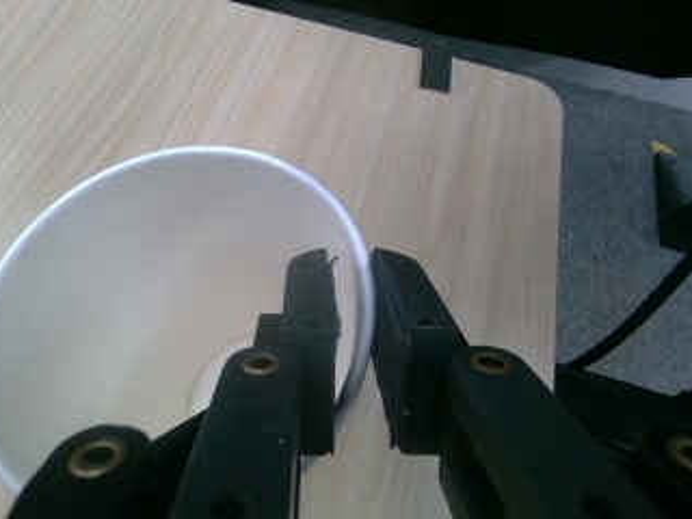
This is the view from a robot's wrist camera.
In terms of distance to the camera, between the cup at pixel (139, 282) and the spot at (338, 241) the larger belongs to the cup at pixel (139, 282).
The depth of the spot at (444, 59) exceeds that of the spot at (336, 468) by fourteen centimetres.
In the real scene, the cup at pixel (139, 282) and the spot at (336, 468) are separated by eleven centimetres, point to point.
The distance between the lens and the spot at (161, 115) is twenty-seven centimetres.
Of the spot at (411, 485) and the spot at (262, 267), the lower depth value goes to the spot at (262, 267).
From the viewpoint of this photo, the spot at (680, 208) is one hundred eighteen centimetres away.
